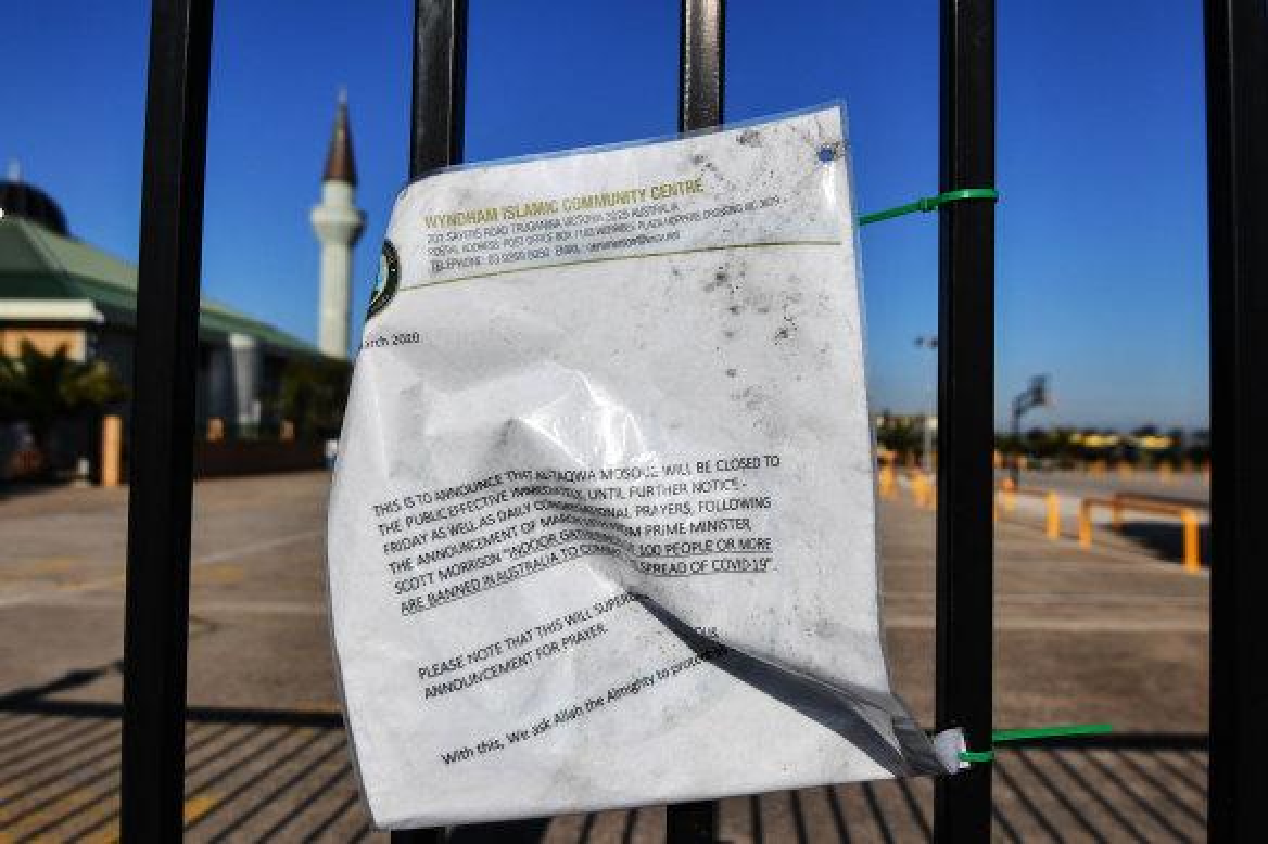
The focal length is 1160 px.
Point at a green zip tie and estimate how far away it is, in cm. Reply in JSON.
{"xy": [1032, 734], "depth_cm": 50.2}
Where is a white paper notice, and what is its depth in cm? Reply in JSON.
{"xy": [615, 487], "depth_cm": 48.1}
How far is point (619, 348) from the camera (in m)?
0.489
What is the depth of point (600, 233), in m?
0.493
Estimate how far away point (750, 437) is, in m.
0.480
